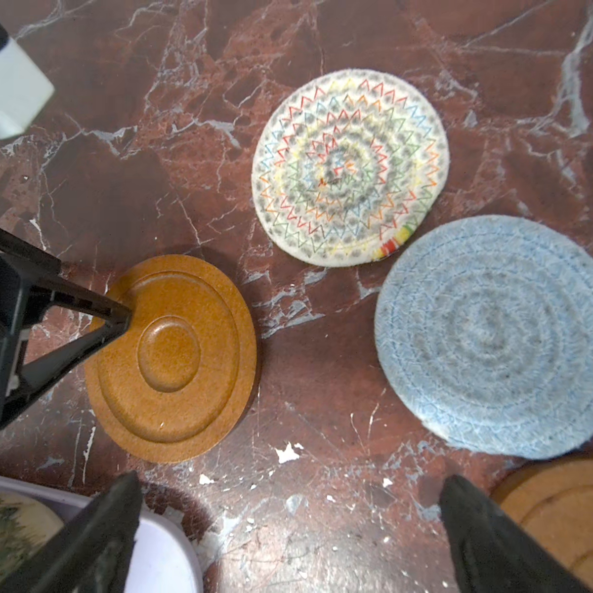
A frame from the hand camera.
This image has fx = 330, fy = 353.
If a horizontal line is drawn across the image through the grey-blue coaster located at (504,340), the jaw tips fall below it.
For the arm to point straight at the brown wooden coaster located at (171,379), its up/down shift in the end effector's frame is 0.038 meters down.
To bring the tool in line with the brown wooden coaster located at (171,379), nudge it left.
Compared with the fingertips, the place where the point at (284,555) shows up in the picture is lower.
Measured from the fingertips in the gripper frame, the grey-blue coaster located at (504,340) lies 0.101 meters right, 0.001 meters up and 0.071 meters forward.
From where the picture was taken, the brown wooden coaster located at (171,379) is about 0.195 meters away.
